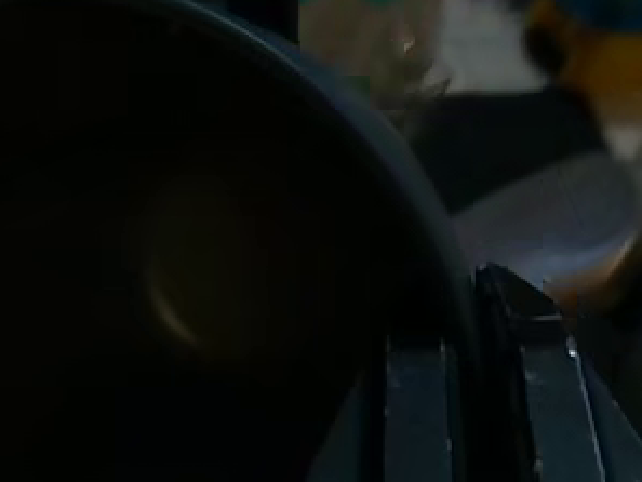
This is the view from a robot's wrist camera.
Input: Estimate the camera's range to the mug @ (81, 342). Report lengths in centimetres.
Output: 15.1
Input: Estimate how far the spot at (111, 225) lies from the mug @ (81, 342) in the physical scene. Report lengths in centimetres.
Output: 2.0
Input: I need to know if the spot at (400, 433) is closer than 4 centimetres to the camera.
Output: No.
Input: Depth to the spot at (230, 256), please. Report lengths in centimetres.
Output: 15.2
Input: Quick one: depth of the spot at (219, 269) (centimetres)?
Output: 15.3
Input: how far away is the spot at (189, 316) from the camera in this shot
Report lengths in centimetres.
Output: 15.6
